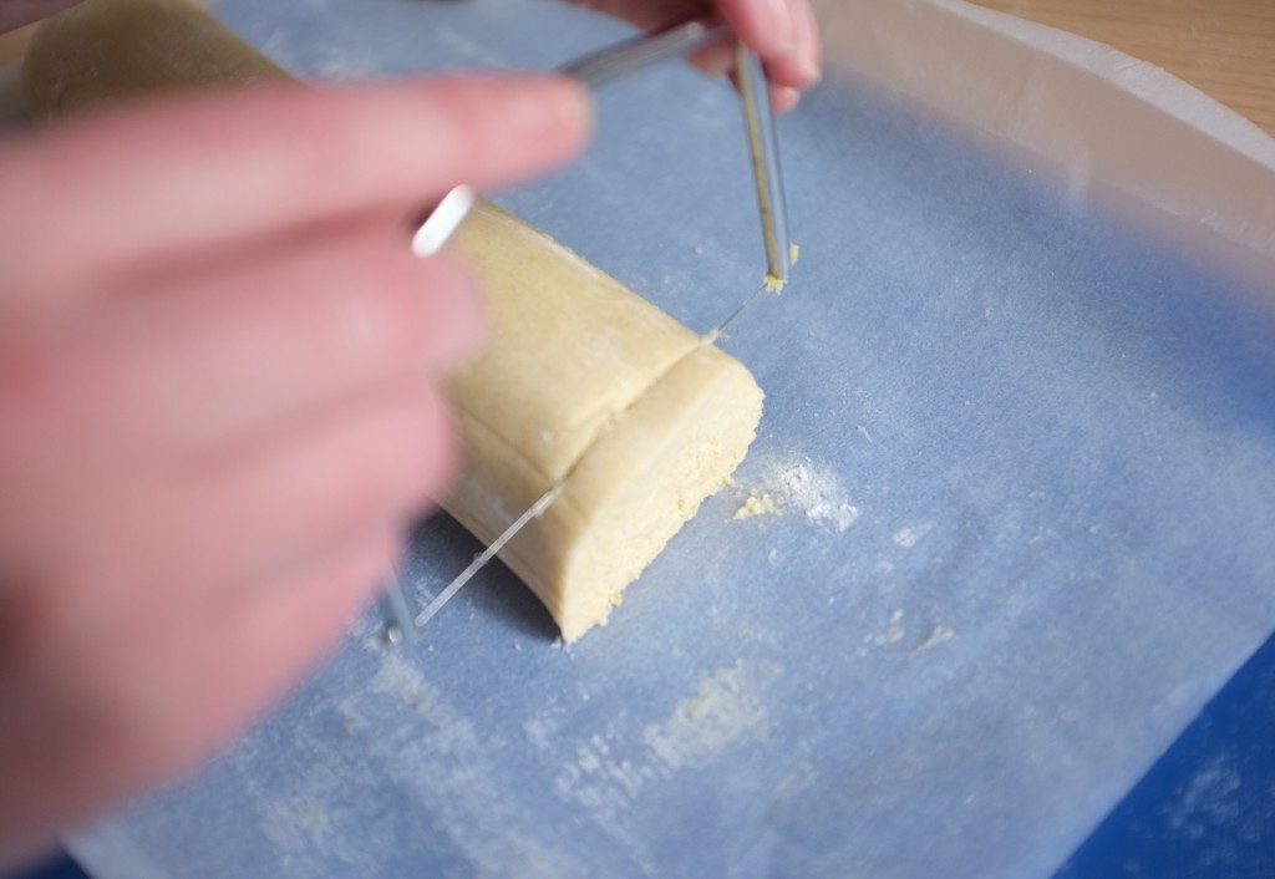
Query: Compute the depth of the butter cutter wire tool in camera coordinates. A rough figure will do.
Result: 0.31 m.
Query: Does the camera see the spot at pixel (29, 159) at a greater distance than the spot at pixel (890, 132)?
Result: No.
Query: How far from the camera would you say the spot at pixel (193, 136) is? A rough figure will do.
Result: 0.20 m.
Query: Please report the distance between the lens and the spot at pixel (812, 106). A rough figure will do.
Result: 0.40 m.
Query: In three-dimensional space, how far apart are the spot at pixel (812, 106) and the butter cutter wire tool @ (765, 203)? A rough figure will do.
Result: 0.09 m.
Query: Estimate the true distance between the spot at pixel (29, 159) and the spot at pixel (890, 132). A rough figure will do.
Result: 0.24 m.
